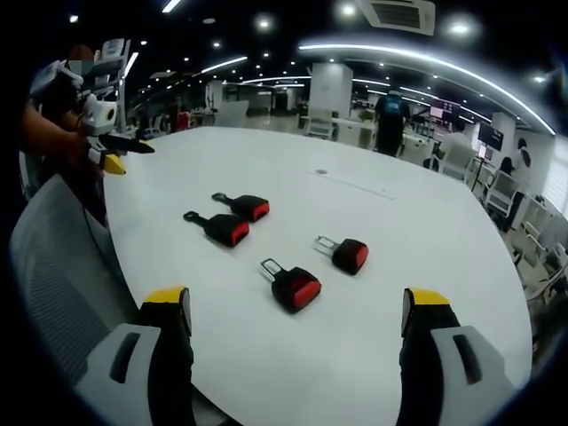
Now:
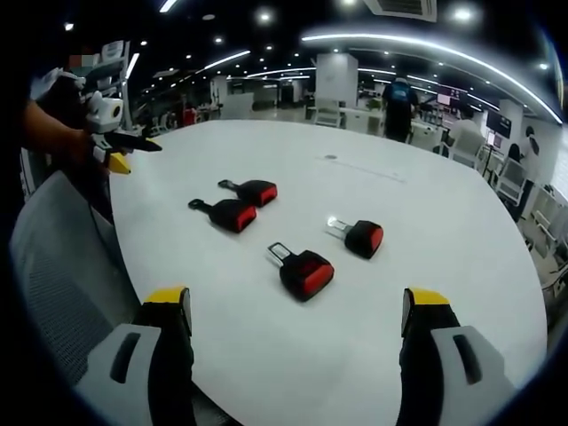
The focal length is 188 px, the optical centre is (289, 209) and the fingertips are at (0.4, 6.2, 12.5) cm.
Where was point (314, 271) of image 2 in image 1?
[303, 286]
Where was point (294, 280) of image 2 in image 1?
[284, 294]
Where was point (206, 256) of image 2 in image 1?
[201, 268]
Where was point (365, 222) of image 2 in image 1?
[351, 240]
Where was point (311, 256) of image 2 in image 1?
[300, 272]
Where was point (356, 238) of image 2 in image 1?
[342, 255]
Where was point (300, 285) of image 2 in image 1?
[290, 299]
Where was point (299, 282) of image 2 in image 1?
[289, 296]
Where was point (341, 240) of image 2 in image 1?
[328, 257]
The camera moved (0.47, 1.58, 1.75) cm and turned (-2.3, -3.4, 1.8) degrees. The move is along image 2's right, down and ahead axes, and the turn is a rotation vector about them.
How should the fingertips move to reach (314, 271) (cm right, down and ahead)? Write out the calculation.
In image 1: (303, 286)
Lens distortion: small
Without the rotation = (303, 286) rotated by (2.3, 3.4, -1.8) degrees = (316, 277)
Shift in y = 277 − 271 = 6 px, too small to triangulate
Depth ≈ 19.5 cm
Right of the camera ≈ 2.7 cm
Down from the camera ≈ 6.7 cm
From the fingertips = (right, down, depth) − fingertips = (2.7, 6.7, 19.5) − (0.4, 6.2, 12.5) = (2.3, 0.5, 7.0) cm
If I closed now, would that point be between the fingertips? no
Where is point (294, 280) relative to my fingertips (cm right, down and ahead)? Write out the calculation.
In image 1: (284, 294)
Lens distortion: small
Without the rotation = (284, 294) rotated by (2.3, 3.4, -1.8) degrees = (298, 285)
Shift in y = 285 − 280 = 5 px, too small to triangulate
Depth ≈ 19.1 cm
Right of the camera ≈ 0.5 cm
Down from the camera ≈ 7.6 cm
From the fingertips = (right, down, depth) − fingertips = (0.5, 7.6, 19.1) − (0.4, 6.2, 12.5) = (0.1, 1.4, 6.6) cm
If I closed now, would that point be between the fingertips? no
